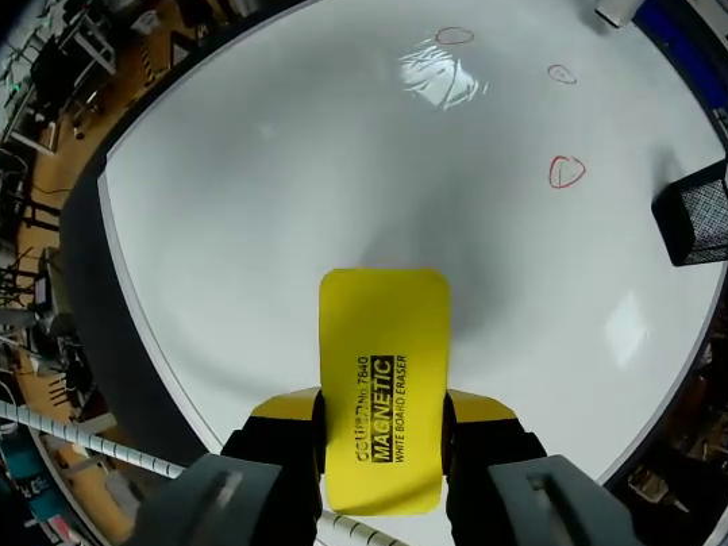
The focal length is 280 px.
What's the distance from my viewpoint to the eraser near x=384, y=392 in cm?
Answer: 9.2
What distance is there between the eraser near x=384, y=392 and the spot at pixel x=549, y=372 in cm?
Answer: 14.2
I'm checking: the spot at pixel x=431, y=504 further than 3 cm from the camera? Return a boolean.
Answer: true
